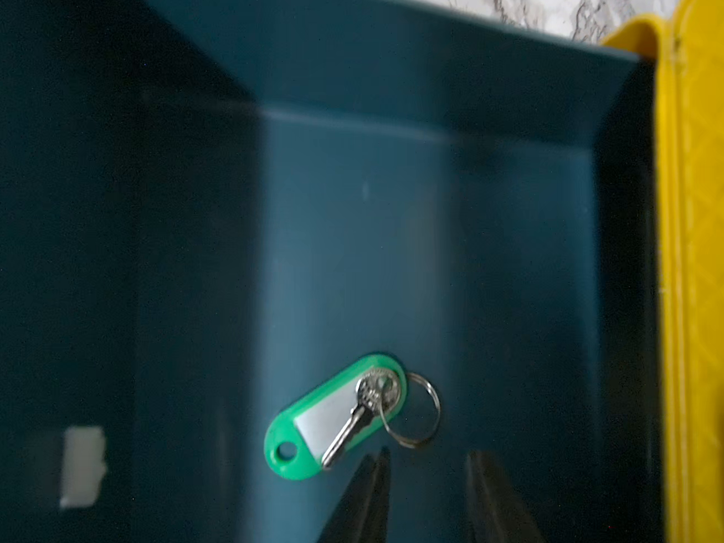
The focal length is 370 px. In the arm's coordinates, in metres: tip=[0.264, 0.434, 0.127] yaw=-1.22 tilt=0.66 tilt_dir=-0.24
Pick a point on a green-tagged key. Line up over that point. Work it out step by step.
Green-tagged key: at (332, 418)
Where the gripper would land: (381, 434)
Offset right in the picture ≈ -0.017 m
Offset up in the picture ≈ 0.007 m
Picture right, in the arm's axes = (cos(yaw), sin(yaw)) = (cos(-1.22), sin(-1.22)) = (0.344, -0.939)
Picture up, in the arm's axes = (-sin(yaw), cos(yaw)) = (0.939, 0.344)
Move = offset right · picture right + offset up · picture up = -0.017 · (0.344, -0.939) + 0.007 · (0.939, 0.344) = (0.001, 0.018) m
Target = tip + move = (0.264, 0.434) + (0.001, 0.018) = (0.265, 0.452) m
Distance to move = √(0.001² + 0.018²) = 0.018 m
Lined up already (within 0.02 m)? 0.018 < 0.02, so yes
